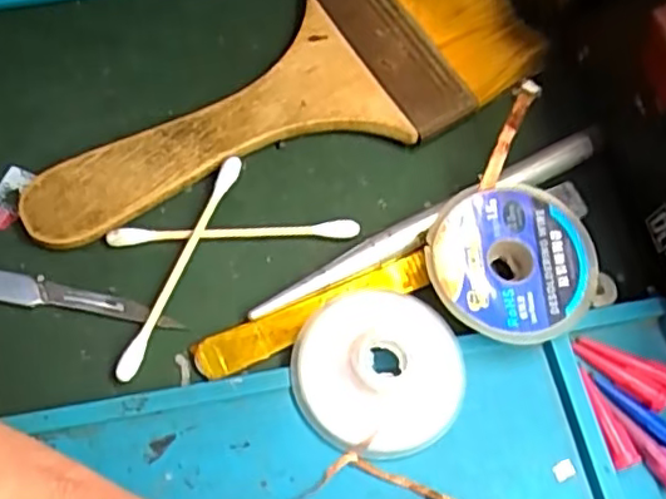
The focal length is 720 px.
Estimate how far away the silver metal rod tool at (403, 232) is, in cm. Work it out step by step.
Edges: (249, 314), (595, 140)
Physical size across the view ≈ 11.0 cm
Apparent size = sqrt((595 - 249)^2 + (314 - 140)^2) = 387 px
Distance = focal length * physical size / apparent size = 720 * 11.0 / 387 = 20.5 cm
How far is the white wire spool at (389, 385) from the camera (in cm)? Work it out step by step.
Edges: (290, 375), (466, 375)
Physical size across the view ≈ 4.5 cm
Apparent size = 466 - 290 = 176 px
Distance = focal length * physical size / apparent size = 720 * 4.5 / 176 = 18.4 cm
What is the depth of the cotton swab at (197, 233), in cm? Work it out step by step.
Edges: (235, 156), (120, 383)
Physical size across the view ≈ 7.0 cm
Apparent size = sqrt((235 - 120)^2 + (383 - 156)^2) = 254 px
Distance = focal length * physical size / apparent size = 720 * 7.0 / 254 = 19.8 cm
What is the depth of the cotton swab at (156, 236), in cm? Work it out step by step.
Edges: (104, 237), (360, 229)
Physical size across the view ≈ 7.3 cm
Apparent size = sqrt((360 - 104)^2 + (237 - 229)^2) = 256 px
Distance = focal length * physical size / apparent size = 720 * 7.3 / 256 = 20.5 cm
